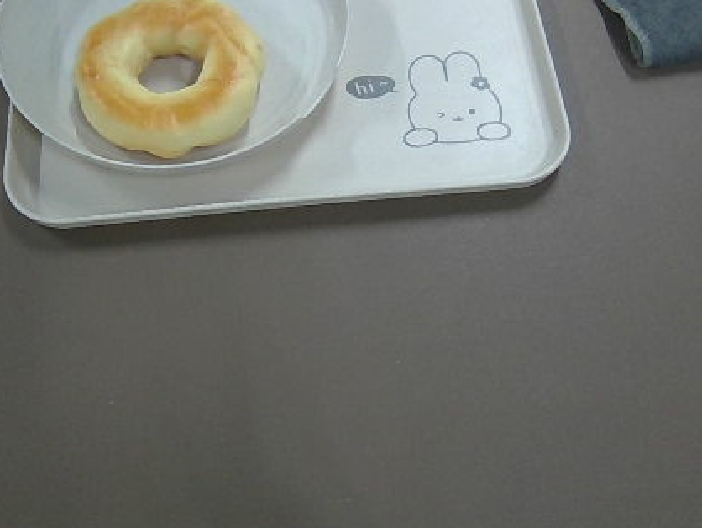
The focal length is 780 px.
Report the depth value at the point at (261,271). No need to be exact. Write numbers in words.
Forty centimetres.
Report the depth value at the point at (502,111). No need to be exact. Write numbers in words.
Forty-five centimetres.
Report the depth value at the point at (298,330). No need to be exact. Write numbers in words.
Thirty-nine centimetres.
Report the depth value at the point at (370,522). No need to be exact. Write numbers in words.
Thirty-five centimetres.
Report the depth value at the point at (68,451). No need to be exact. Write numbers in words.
Thirty-six centimetres.
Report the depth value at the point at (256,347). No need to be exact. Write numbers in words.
Thirty-eight centimetres.
